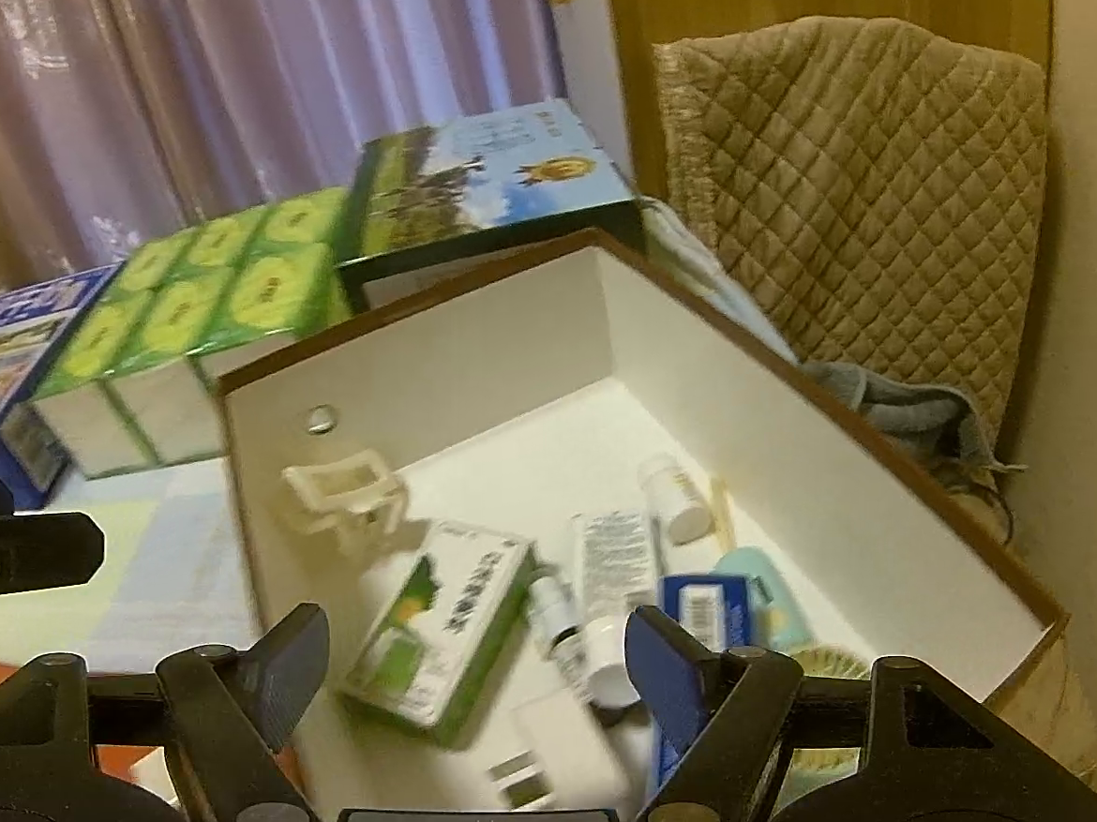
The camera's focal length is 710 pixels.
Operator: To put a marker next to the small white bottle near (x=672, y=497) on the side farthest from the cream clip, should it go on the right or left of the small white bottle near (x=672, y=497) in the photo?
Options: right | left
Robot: right
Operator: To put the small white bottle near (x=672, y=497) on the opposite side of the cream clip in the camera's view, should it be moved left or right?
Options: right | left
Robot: left
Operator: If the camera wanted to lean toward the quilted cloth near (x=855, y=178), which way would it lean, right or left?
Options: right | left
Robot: right
